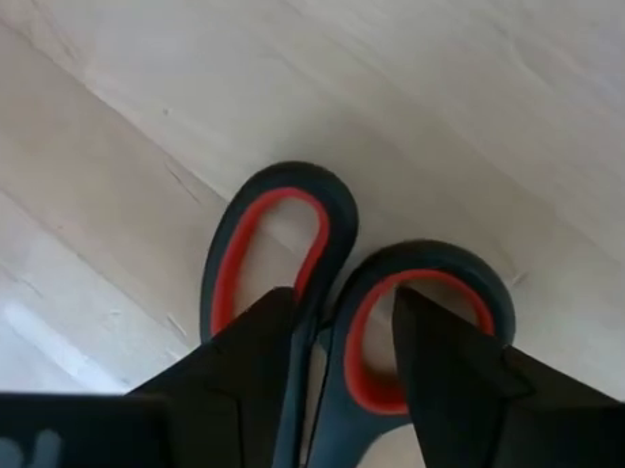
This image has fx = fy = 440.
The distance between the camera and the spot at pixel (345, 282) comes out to 10 cm.
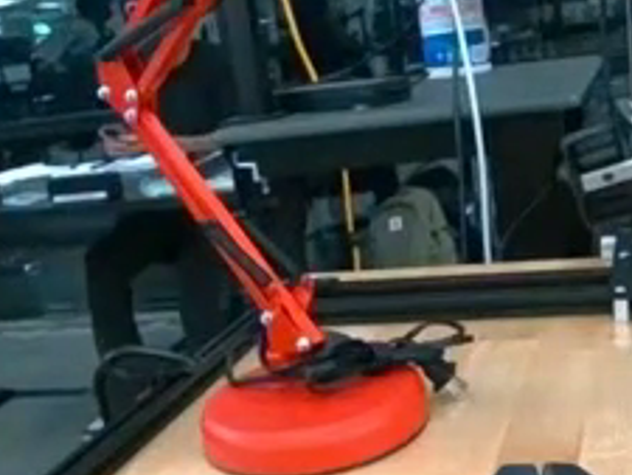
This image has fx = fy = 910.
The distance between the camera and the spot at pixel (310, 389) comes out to 58 cm.
